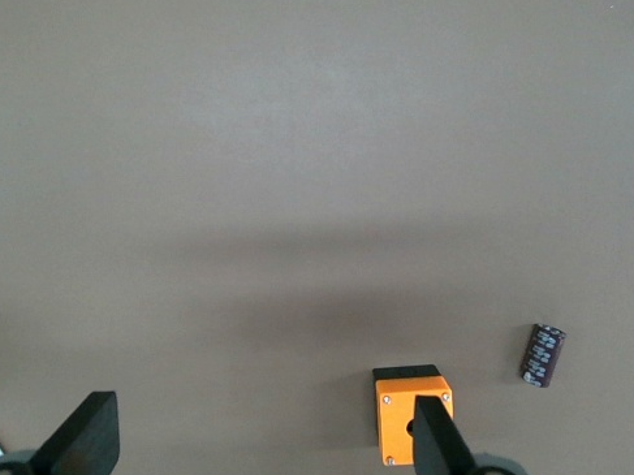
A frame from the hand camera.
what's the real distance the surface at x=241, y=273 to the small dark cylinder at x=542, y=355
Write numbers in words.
Thirty-three centimetres.
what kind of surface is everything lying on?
a plain grey surface
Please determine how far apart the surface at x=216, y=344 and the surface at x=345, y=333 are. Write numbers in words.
Fourteen centimetres.
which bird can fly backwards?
a hummingbird
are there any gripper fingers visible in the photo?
yes, two dark gripper fingers show at the bottom edge.
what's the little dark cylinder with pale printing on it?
it looks like an electrolytic capacitor.
